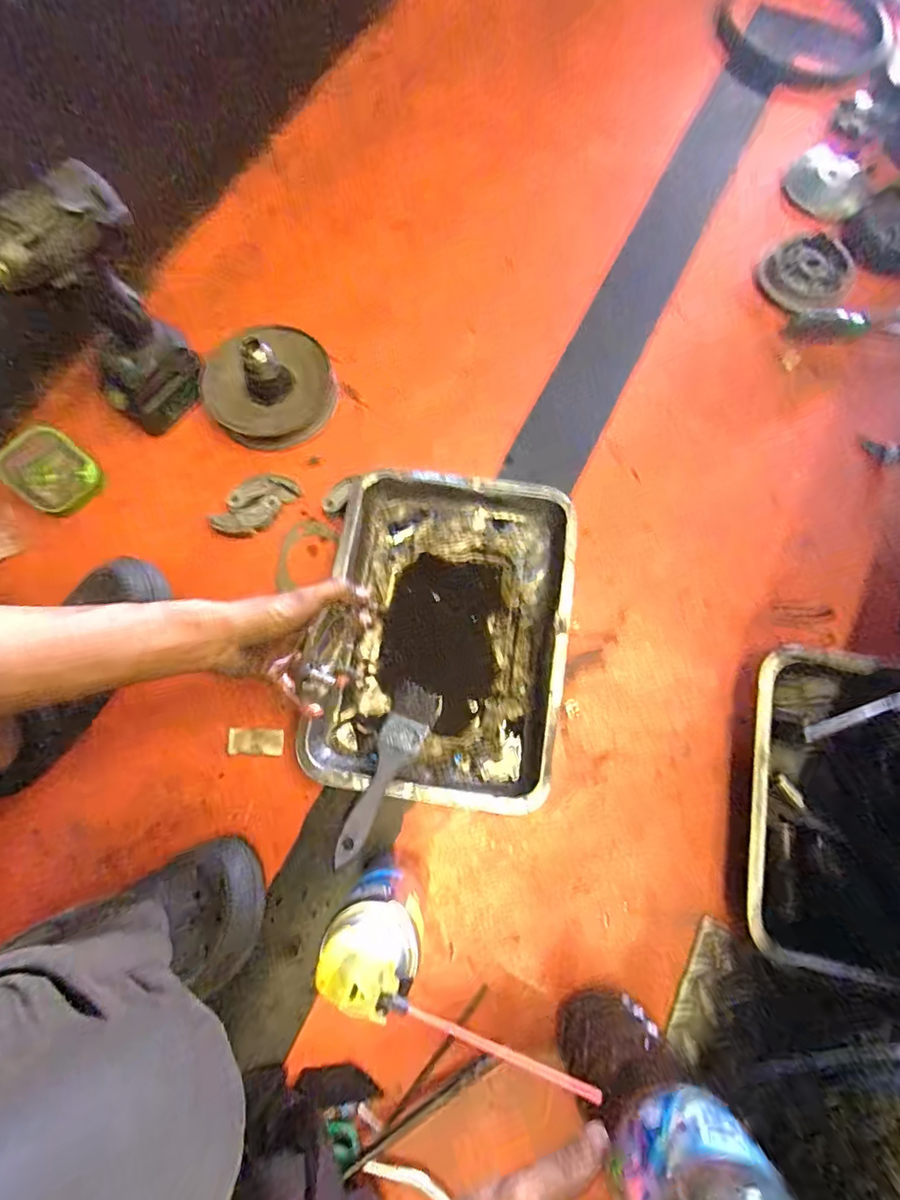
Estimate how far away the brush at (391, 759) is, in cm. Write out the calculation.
Edge pixels: (417, 685), (337, 870)
Physical size across the line of sight ~ 19.6 cm
Apparent size = sqrt((417 - 337)**2 + (870 - 685)**2) = 202 px
Focal length ~ 520 px
Distance = focal length * physical size / apparent size = 520 * 19.6 / 202 = 50.5 cm
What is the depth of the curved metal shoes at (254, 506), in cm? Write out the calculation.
Edge pixels: (222, 536), (283, 476)
Physical size across the line of sight ~ 10.3 cm
Apparent size = sqrt((283 - 222)**2 + (536 - 476)**2) = 86 px
Distance = focal length * physical size / apparent size = 520 * 10.3 / 86 = 62.3 cm
